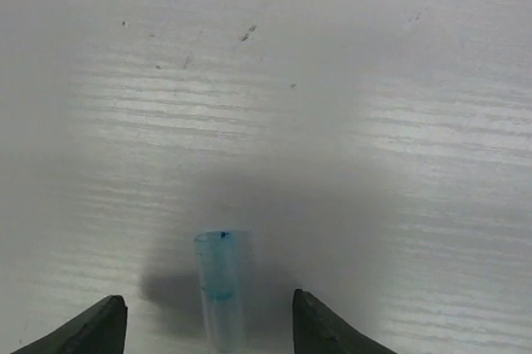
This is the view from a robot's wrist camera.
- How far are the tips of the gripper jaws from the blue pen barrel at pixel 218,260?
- 15 mm
